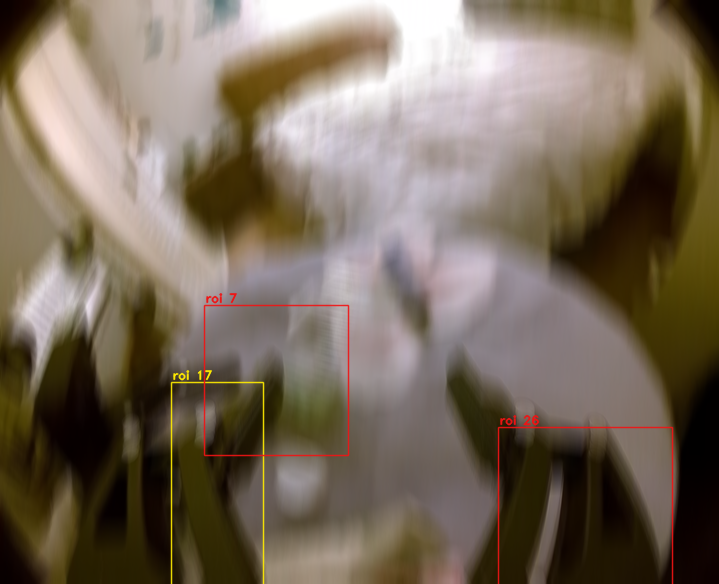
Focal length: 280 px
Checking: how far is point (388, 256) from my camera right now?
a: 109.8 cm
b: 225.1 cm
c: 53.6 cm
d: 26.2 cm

d

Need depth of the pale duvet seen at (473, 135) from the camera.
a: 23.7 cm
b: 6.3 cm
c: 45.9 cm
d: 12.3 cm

c

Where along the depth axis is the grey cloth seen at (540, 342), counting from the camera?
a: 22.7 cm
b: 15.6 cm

b

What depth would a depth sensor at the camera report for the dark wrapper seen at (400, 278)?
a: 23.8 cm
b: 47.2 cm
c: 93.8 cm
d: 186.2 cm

a

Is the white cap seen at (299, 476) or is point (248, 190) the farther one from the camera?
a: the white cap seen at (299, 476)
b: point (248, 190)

b

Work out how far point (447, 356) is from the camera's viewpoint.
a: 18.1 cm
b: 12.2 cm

a

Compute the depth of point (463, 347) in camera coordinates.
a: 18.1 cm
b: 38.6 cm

a

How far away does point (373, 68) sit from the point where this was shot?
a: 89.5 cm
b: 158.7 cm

b

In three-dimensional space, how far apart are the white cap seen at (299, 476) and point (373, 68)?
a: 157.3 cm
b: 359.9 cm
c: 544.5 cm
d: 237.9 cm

d

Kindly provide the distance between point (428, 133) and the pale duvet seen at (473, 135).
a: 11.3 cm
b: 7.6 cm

a

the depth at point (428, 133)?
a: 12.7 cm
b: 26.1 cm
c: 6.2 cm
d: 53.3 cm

d

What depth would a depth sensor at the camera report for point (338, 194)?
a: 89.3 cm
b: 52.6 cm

b

